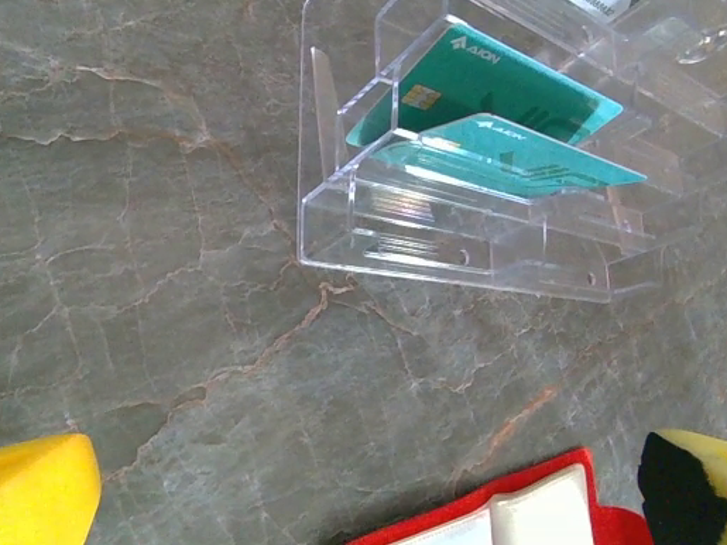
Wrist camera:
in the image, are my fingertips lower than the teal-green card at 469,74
yes
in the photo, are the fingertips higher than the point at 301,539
yes
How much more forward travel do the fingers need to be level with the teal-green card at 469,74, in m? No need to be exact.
0.10 m
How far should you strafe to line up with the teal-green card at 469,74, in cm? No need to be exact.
right by 3 cm
